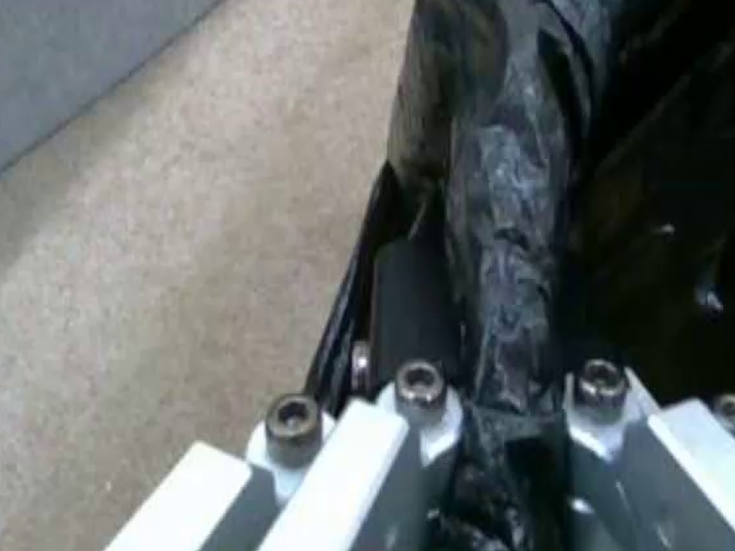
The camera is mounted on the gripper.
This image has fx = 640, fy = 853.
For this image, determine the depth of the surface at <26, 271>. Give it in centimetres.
48.1
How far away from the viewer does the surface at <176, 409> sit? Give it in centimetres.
44.3
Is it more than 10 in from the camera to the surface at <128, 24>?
Yep
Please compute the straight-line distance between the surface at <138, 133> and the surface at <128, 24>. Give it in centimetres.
6.7
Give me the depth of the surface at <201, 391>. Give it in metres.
0.449
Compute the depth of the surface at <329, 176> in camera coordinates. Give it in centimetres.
51.9
